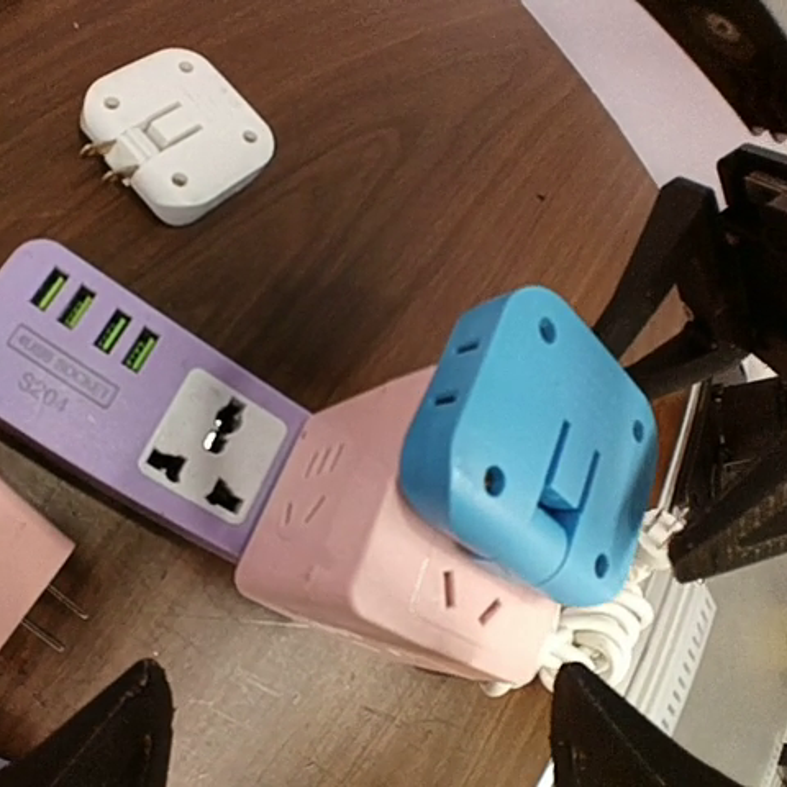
### If this image were a map with north pointing up, which of the white adapter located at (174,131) or the plug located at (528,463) would lie further north?
A. the white adapter
B. the plug
A.

### Poking the plug so it drifts away from the white adapter: left or right side, as the camera sees it?
A. left
B. right
A.

### Suppose the white adapter was the goal and the gripper had been traveling to the right as the camera sees it. Has it stopped short or overshot?
A. overshot
B. stopped short
A.

